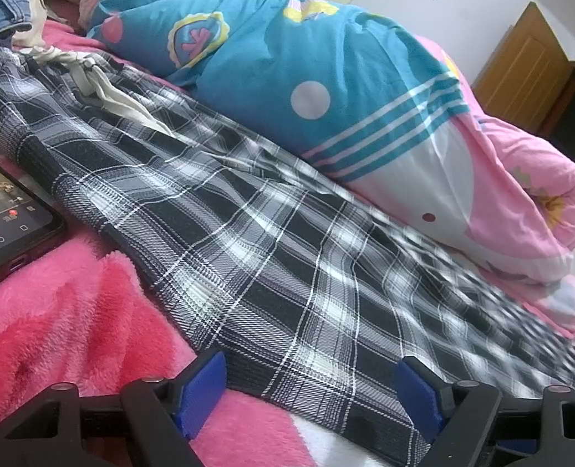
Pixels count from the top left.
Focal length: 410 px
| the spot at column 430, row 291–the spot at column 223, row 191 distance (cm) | 19.8 |
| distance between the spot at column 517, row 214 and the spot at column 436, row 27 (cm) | 234.6 |
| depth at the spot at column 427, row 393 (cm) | 10.1 |
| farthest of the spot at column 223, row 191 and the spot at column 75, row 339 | spot at column 223, row 191 |
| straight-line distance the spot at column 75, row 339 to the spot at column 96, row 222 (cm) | 5.6 |
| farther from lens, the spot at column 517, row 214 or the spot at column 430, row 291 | spot at column 517, row 214 |
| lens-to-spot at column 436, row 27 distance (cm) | 243.4 |
